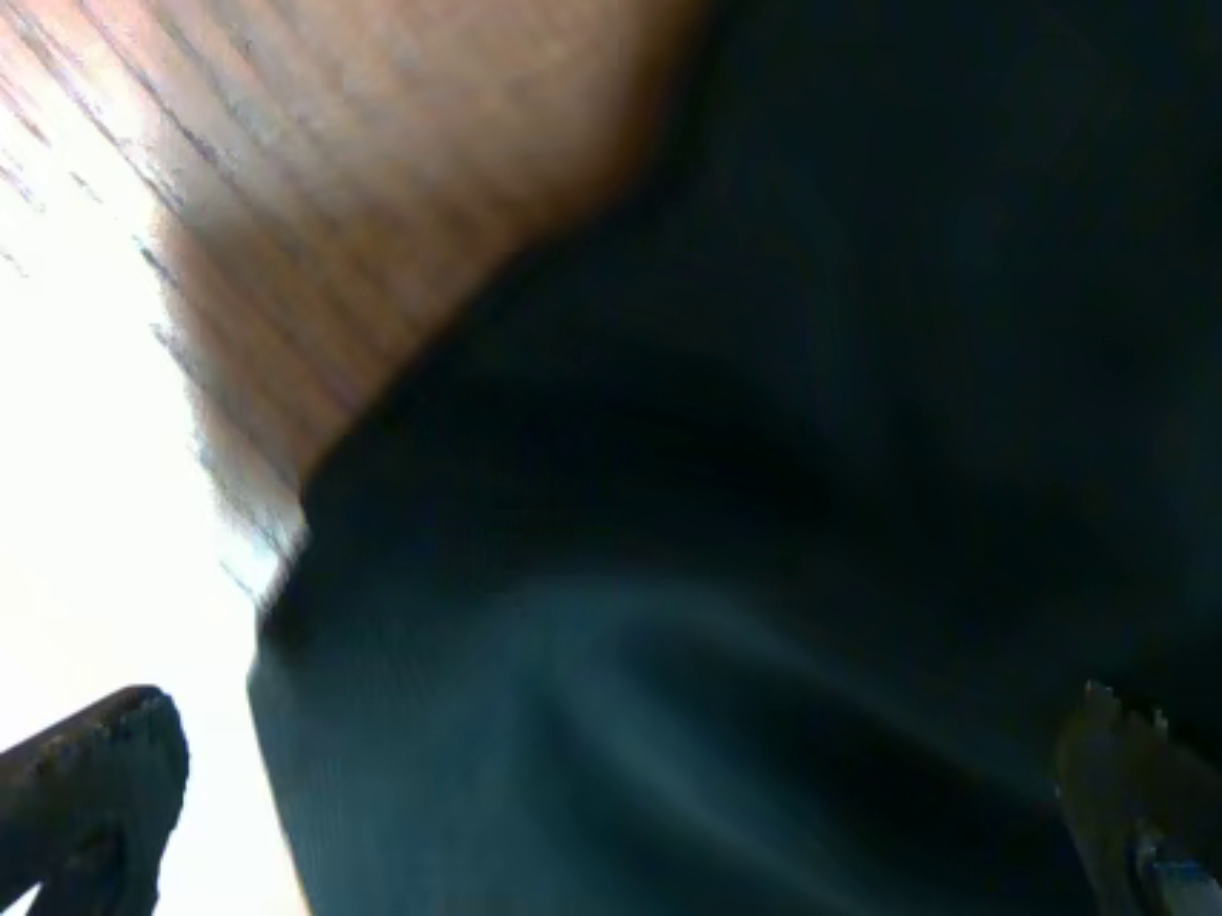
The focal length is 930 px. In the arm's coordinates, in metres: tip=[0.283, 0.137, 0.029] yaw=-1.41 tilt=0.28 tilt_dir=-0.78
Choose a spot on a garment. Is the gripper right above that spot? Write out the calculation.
Garment: pixel (1003, 399)
Where the gripper would land: (559, 573)
Error right in the image ≈ 0.067 m
Error up in the image ≈ 0.021 m
Image right, in the arm's axes = (cos(yaw), sin(yaw)) = (cos(-1.41), sin(-1.41)) = (0.160, -0.987)
Image up, in the arm's axes = (-sin(yaw), cos(yaw)) = (0.987, 0.160)
Move = error right × image right + error up × image up = 0.067 × (0.160, -0.987) + 0.021 × (0.987, 0.160) = (0.031, -0.063) m
New position = tip + move = (0.283, 0.137) + (0.031, -0.063) = (0.314, 0.074) m
Distance to move = √(0.031² + (-0.063)²) = 0.070 m
Lined up (within 0.02 m)? 0.070 ≥ 0.02, so no
